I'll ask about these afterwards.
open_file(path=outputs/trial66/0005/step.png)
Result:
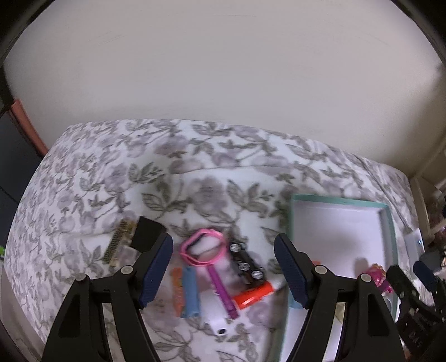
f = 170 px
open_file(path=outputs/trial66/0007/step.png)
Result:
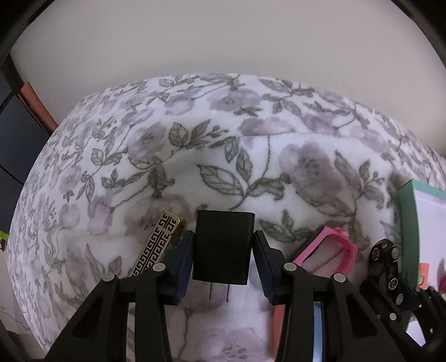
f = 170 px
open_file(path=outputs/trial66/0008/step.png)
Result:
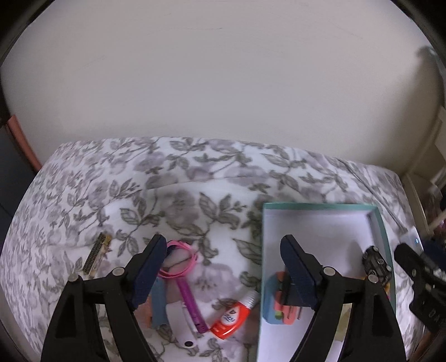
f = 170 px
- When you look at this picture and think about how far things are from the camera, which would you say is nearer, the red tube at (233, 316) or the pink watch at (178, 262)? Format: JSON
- {"answer": "red tube"}
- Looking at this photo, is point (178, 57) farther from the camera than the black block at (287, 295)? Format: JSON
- {"answer": true}
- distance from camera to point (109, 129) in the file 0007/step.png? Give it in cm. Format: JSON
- {"answer_cm": 24.2}
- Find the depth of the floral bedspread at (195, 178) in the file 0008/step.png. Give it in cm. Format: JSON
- {"answer_cm": 30.8}
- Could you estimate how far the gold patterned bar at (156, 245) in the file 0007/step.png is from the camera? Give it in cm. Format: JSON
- {"answer_cm": 12.9}
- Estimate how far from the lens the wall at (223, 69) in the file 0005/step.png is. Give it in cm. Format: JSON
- {"answer_cm": 27.9}
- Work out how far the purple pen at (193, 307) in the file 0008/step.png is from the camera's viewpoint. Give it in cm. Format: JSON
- {"answer_cm": 17.2}
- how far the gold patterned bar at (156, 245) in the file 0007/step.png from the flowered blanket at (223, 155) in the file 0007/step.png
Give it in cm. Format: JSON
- {"answer_cm": 10.9}
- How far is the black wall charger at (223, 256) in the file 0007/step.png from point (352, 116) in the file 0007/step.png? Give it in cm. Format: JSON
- {"answer_cm": 26.1}
